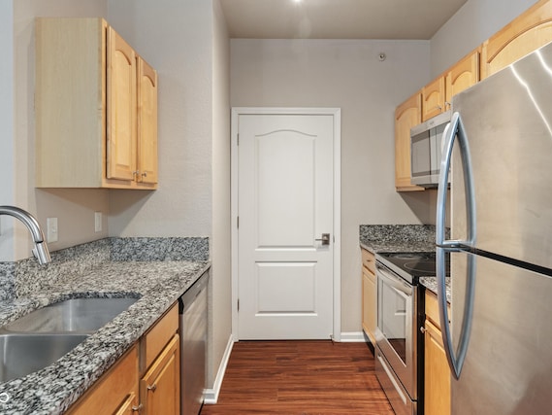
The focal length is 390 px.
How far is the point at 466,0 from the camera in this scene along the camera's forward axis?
275 centimetres

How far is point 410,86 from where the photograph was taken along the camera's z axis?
3.45 m

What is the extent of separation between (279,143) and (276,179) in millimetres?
322

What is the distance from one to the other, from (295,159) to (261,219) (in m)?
0.61

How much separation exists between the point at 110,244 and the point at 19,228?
87 cm

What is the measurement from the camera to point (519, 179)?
83cm

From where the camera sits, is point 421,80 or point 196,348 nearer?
point 196,348

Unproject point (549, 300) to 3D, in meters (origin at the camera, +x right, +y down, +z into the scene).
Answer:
(0.53, 0.18, 0.75)

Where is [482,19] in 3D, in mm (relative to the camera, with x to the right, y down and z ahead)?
(1373, -1244, 2560)

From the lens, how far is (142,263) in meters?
2.37

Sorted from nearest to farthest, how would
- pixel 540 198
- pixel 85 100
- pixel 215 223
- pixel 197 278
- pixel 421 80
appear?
pixel 540 198
pixel 85 100
pixel 197 278
pixel 215 223
pixel 421 80

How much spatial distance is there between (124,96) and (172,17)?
32.0 inches

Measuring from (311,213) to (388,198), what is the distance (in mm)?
693

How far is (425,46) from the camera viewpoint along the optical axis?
3.46 metres

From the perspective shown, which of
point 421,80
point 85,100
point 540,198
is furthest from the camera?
point 421,80

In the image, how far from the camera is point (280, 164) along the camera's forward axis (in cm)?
349

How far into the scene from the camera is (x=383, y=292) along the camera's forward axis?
2.58 m

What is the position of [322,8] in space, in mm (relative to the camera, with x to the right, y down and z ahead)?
(347, -1480, 2900)

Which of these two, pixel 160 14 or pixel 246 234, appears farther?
pixel 246 234

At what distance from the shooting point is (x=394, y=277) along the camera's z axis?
7.55 ft

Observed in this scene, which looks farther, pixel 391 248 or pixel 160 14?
pixel 391 248

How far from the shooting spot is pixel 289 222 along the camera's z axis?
3.50 meters

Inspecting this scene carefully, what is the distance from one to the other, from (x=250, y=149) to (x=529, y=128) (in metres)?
2.81
